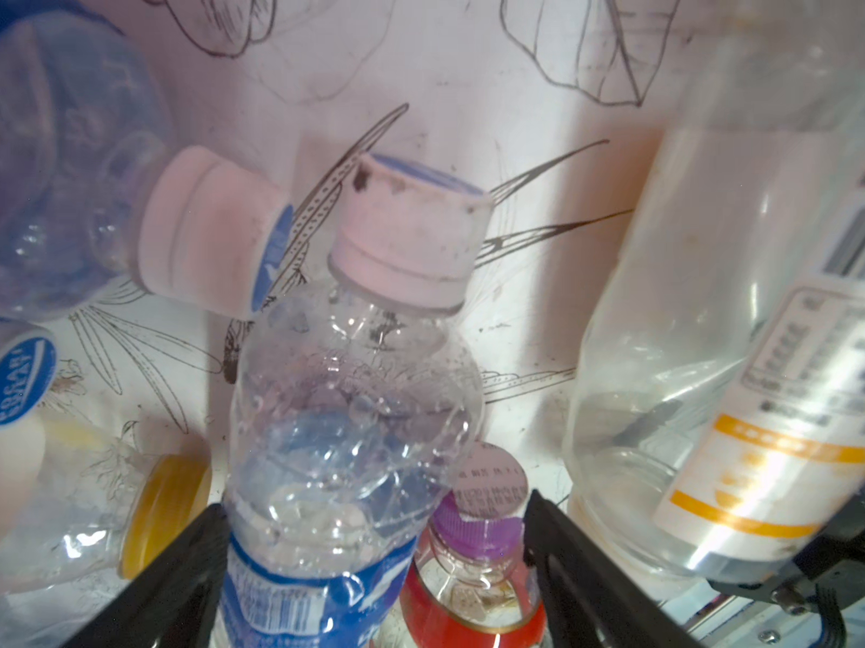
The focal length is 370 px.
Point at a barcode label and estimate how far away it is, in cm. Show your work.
Location: (281, 608)
Edge pixels: (232, 582), (320, 622)
Size in pixels = sqrt((320 - 232)^2 + (622 - 582)^2) = 97 px
Real size ≈ 2.6 cm
Depth = focal length * real size / size in pixels = 370 * 2.6 / 97 = 9.9 cm
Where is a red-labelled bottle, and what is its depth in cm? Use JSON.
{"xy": [468, 601], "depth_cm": 12.4}
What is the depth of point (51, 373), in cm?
11.8
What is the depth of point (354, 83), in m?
0.098
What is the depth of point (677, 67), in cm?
9.3
